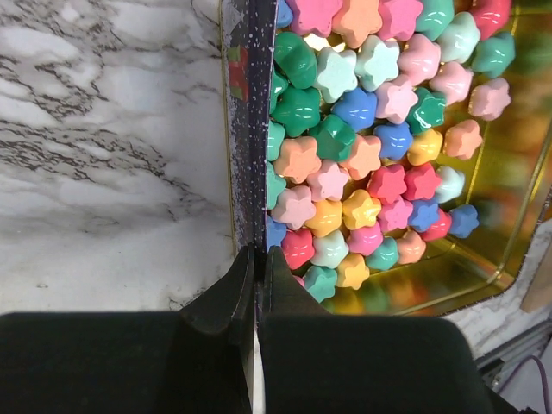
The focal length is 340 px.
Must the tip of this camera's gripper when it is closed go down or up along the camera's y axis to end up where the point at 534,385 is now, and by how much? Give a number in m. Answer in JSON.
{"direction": "down", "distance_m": 0.362}

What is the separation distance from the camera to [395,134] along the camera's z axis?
0.176 m

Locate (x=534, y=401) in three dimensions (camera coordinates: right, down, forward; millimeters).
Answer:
(561, 417, 735)

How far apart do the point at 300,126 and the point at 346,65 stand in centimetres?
3.4

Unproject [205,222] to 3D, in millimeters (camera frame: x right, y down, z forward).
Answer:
(-37, 6, 172)

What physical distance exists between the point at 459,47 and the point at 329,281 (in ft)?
0.461

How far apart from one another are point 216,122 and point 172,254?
68mm

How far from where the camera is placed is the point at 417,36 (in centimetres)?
16.2

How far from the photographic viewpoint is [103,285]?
0.512 feet

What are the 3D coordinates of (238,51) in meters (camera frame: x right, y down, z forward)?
(-0.013, -0.053, 0.111)

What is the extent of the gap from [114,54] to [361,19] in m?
0.101

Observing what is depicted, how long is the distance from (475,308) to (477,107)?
1.066 feet

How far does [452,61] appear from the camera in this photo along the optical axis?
0.578 ft

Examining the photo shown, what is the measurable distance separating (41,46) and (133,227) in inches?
2.99

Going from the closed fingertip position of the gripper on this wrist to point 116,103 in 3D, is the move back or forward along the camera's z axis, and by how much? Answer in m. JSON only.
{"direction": "back", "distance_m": 0.018}

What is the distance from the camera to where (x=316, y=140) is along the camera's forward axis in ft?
0.529

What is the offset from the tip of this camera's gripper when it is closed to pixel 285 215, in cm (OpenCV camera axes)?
(1.0, -1.7, 1.9)

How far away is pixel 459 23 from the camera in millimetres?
166

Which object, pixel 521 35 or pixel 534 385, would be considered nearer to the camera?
pixel 521 35

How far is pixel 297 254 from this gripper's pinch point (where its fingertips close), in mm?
36

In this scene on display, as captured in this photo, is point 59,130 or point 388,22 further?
point 388,22

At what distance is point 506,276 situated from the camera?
224mm

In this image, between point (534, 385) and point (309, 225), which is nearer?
point (309, 225)

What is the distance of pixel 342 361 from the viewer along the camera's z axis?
31 millimetres

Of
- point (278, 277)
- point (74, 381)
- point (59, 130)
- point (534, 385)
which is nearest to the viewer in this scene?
point (74, 381)

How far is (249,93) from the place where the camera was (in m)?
0.104

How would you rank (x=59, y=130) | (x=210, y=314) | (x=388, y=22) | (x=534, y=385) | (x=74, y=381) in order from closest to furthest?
(x=74, y=381)
(x=210, y=314)
(x=59, y=130)
(x=388, y=22)
(x=534, y=385)
